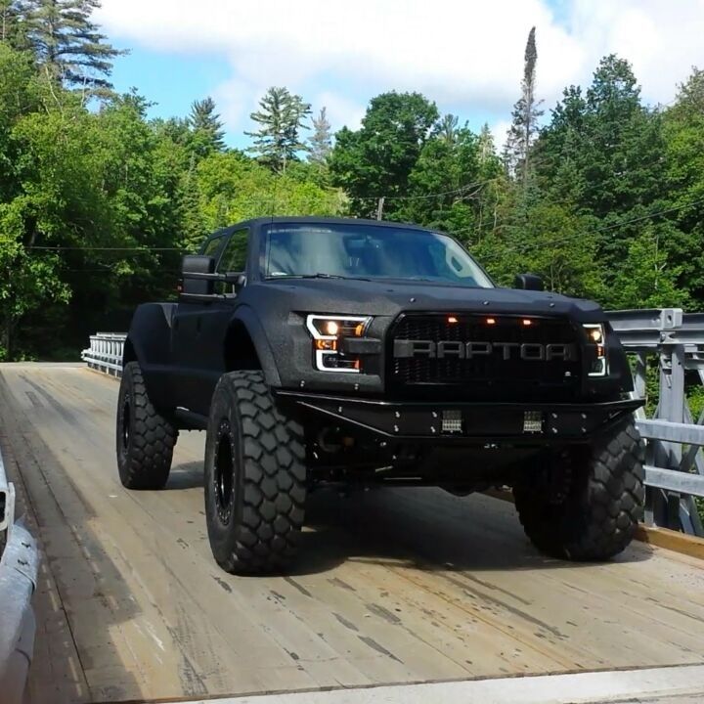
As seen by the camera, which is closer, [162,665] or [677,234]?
[162,665]

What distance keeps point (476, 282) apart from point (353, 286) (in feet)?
4.84

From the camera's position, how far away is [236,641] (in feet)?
15.0

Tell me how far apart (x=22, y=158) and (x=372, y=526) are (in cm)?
4652

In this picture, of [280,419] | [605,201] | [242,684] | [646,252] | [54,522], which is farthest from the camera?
[605,201]

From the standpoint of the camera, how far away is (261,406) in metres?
5.59

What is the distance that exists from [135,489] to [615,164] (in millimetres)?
59633

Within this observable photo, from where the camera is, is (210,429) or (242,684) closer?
(242,684)

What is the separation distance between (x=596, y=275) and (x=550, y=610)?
5234 cm

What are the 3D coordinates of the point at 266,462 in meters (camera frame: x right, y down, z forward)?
(-0.45, 0.58, 5.45)

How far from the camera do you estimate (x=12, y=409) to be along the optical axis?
1761cm

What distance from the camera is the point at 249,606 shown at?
511cm

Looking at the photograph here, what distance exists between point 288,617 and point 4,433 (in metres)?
9.46

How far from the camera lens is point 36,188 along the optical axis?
50000 millimetres

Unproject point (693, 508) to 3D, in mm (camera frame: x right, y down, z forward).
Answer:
(2337, 1073, 7168)

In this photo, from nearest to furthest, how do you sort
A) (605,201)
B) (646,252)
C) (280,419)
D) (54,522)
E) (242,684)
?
(242,684) < (280,419) < (54,522) < (646,252) < (605,201)

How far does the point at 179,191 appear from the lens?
7094 centimetres

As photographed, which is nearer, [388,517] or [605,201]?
[388,517]

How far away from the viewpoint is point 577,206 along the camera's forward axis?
63.4 meters

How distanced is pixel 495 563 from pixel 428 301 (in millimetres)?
1827

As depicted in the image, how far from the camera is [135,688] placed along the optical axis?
3.95 meters

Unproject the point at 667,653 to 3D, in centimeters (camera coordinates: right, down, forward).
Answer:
(137, 131, 455)

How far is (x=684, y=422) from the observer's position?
730 centimetres
